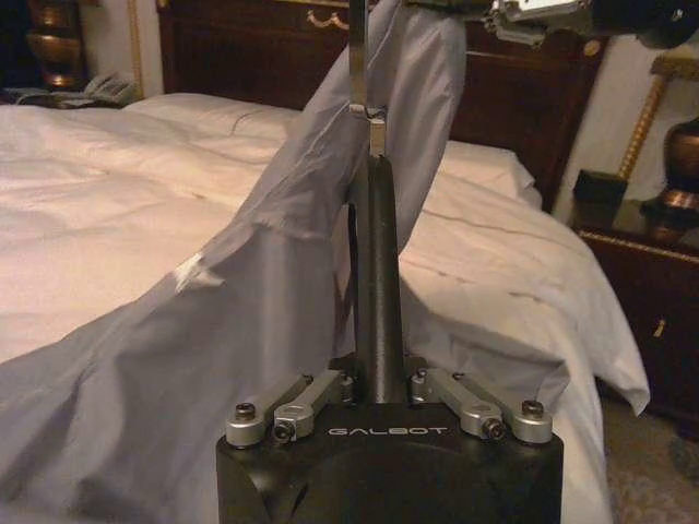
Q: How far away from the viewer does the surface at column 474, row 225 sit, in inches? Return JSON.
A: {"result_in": 36.1}
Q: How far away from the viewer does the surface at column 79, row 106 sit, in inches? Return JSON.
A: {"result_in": 75.4}
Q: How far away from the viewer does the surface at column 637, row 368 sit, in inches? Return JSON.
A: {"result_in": 28.7}
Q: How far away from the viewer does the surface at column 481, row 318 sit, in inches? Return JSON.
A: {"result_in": 26.1}
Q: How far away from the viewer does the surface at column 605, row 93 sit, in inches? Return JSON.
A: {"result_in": 60.5}
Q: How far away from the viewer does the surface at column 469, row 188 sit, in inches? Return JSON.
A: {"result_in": 42.6}
